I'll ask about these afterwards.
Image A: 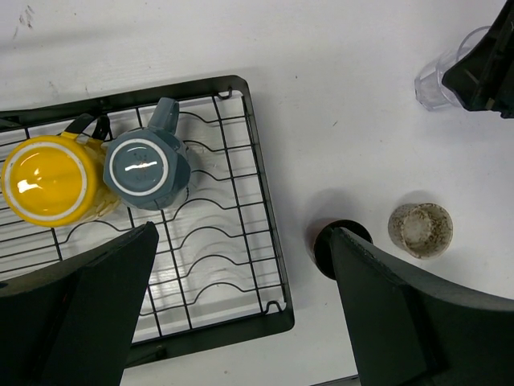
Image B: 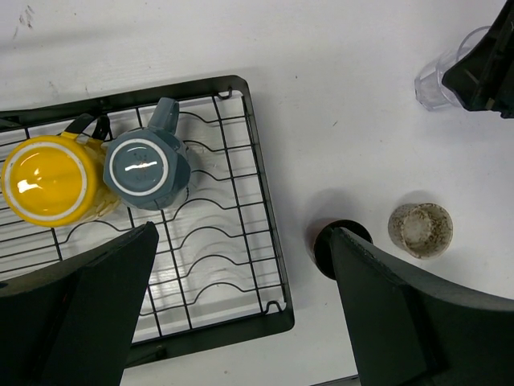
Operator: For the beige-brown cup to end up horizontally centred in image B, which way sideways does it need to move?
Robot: left
